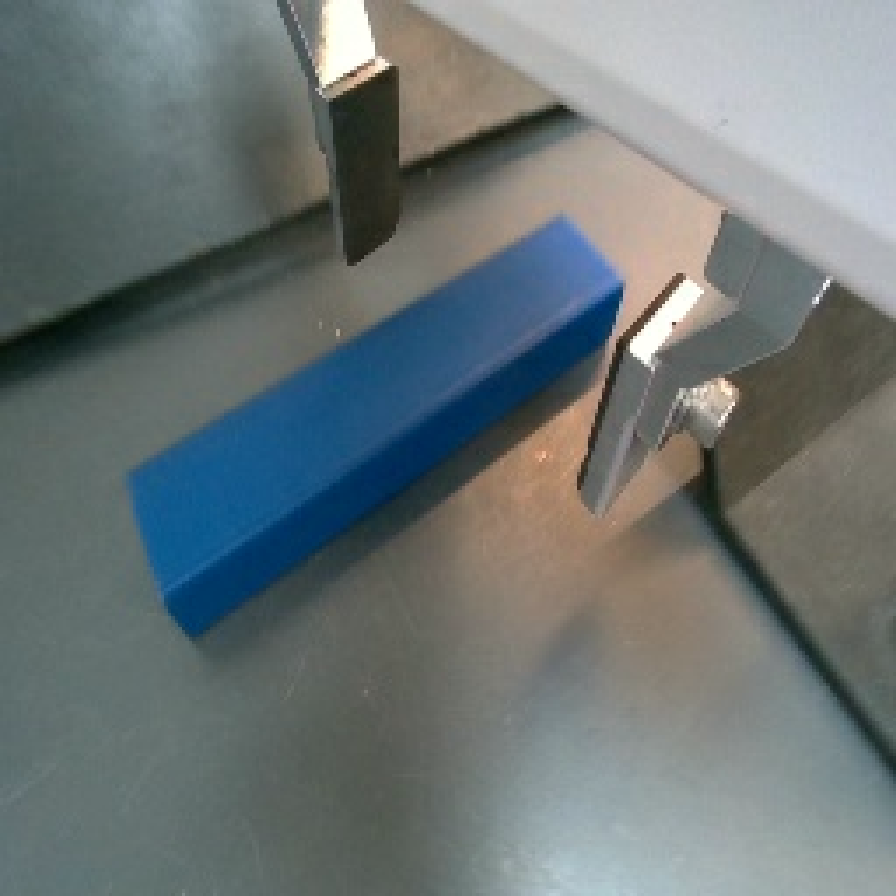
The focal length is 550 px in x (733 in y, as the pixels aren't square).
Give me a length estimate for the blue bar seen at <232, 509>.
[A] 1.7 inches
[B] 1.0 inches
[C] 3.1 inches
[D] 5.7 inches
[D]
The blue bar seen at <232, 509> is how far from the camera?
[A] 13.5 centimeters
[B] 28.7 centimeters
[A]
